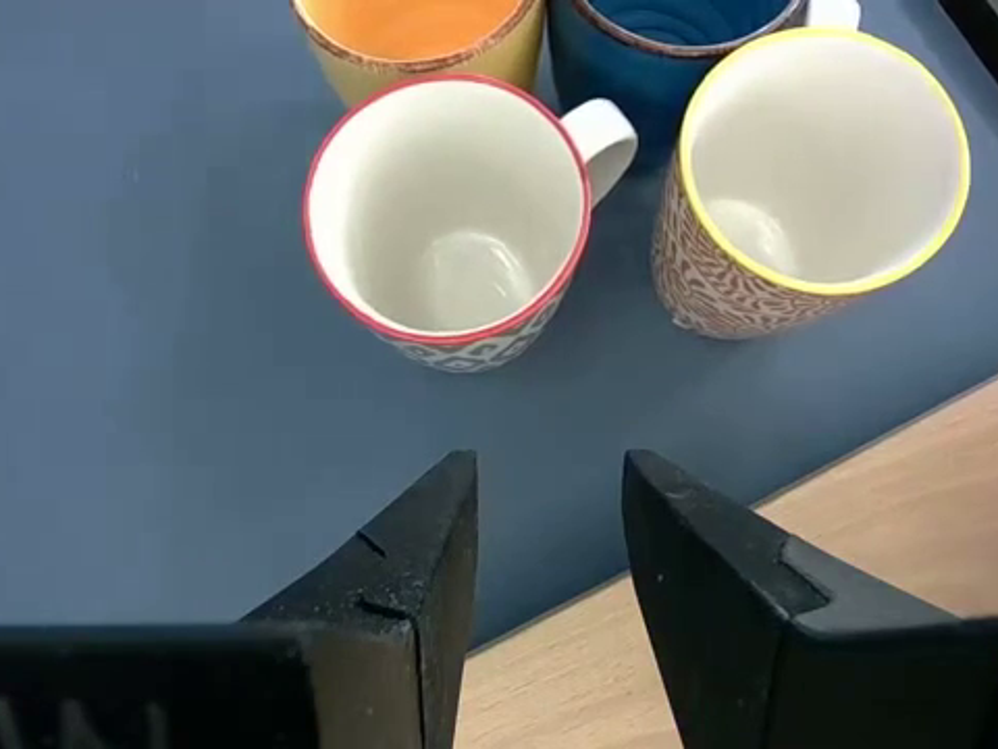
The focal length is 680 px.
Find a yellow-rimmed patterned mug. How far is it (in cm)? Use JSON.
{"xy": [820, 177], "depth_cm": 25.3}
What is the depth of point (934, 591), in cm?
23.3
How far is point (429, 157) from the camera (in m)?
0.236
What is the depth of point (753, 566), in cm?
6.7
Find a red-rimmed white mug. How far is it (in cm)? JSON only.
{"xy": [445, 225], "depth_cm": 28.3}
